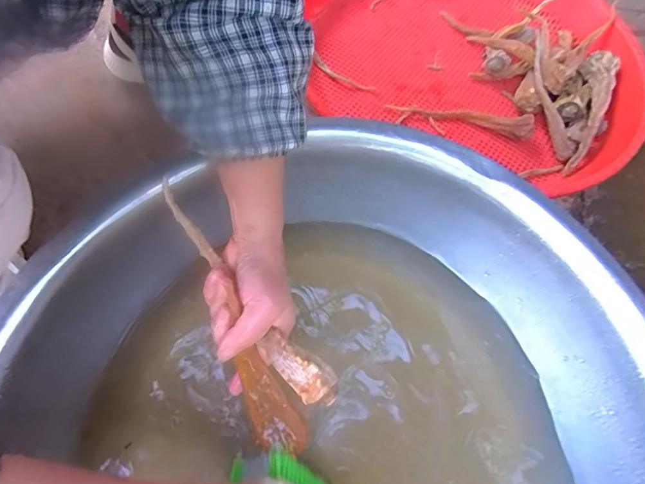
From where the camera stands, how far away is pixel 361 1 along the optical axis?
2.217 ft

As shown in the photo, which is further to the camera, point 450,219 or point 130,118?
point 130,118

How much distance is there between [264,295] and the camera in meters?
0.314

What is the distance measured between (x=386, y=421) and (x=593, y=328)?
0.207m

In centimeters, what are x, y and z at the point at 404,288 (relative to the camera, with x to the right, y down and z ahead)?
(8.7, 4.9, 45.8)

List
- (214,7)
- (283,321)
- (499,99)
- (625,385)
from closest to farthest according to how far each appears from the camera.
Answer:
(214,7) → (283,321) → (625,385) → (499,99)

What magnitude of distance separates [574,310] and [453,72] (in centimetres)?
40.3

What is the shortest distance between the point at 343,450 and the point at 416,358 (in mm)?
114

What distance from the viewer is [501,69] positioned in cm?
59.9

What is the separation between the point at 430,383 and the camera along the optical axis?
0.429 meters

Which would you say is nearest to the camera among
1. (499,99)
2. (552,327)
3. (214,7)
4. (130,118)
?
(214,7)

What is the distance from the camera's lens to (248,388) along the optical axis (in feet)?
1.156

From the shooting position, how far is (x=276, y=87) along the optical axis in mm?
280

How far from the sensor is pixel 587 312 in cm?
39.0

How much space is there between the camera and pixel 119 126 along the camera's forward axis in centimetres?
52.1

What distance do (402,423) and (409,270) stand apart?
0.504 feet

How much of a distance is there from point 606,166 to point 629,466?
0.322m

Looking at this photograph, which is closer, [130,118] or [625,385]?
[625,385]

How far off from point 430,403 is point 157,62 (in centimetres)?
39.2

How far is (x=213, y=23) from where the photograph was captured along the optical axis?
255 millimetres

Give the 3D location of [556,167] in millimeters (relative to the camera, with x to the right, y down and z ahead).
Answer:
(307, -101, 561)

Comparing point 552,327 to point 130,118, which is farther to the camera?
point 130,118

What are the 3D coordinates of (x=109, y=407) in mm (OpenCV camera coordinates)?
(-200, 154, 381)
